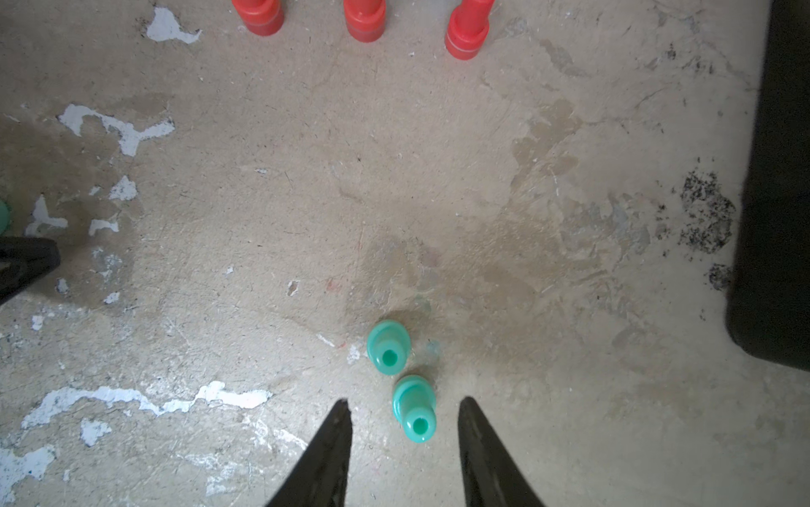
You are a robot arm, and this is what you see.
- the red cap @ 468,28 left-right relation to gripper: Right.
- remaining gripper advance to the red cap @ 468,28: 0.154 m.
